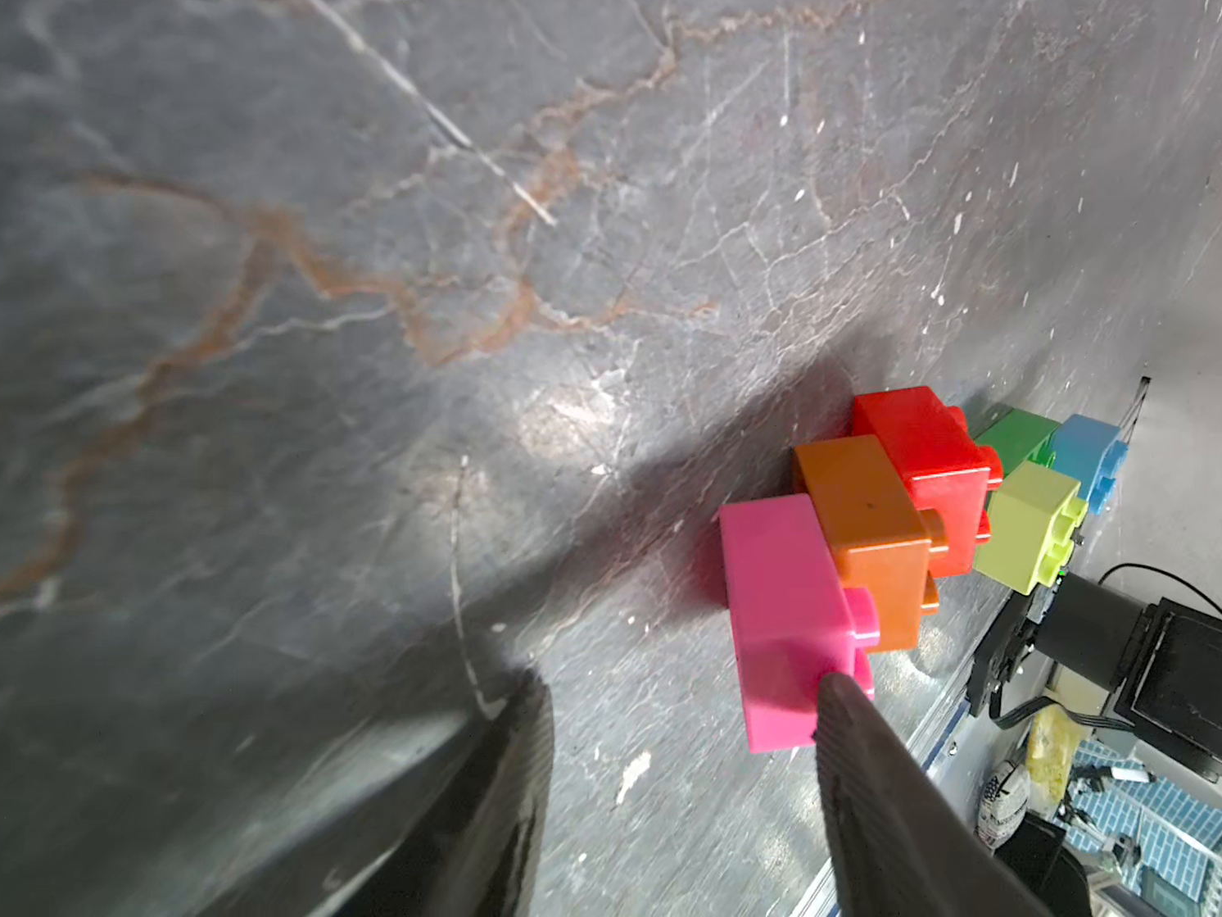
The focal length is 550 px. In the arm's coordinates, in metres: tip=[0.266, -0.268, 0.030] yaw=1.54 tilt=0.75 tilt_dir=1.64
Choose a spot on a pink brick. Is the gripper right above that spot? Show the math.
Pink brick: pixel (784, 616)
Spot straight below the gripper: (624, 655)
Offset right in the picture ≈ 0.013 m
Offset up in the picture ≈ 0.017 m
Picture right, in the arm's axes = (cos(yaw), sin(yaw)) = (cos(1.54), sin(1.54)) = (0.031, 1.000)
Picture up, in the arm's axes = (-sin(yaw), cos(yaw)) = (-1.000, 0.031)
Move = offset right * picture right + offset up * picture up = 0.013 * (0.031, 1.000) + 0.017 * (-1.000, 0.031) = (-0.017, 0.014) m
Target = tip + move = (0.266, -0.268) + (-0.017, 0.014) = (0.249, -0.254) m
Distance to move = sqrt((-0.017)^2 + 0.014^2) = 0.022 m
Lined up (within 0.02 m)? 0.022 >= 0.02, so no
